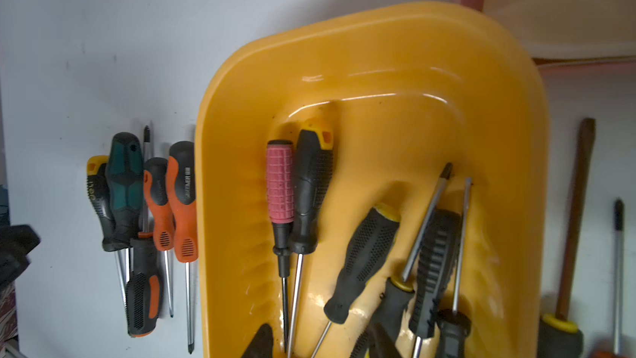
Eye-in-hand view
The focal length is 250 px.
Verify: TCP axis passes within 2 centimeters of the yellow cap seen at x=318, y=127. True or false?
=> False.
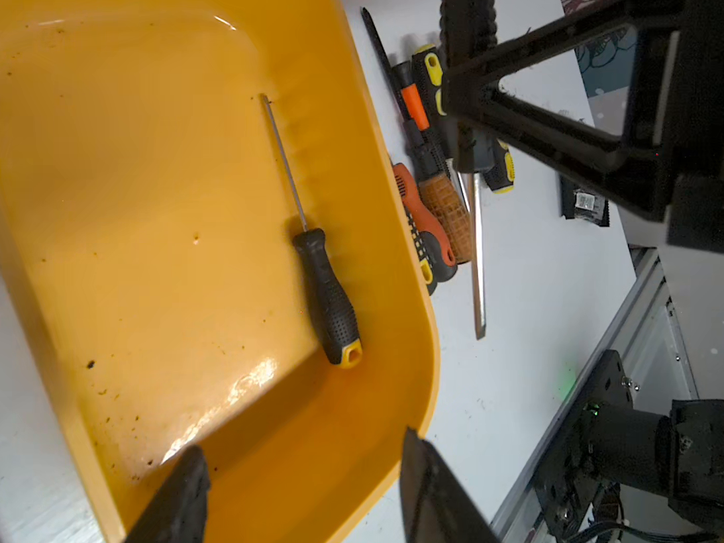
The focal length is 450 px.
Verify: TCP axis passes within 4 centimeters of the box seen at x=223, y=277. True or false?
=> False.
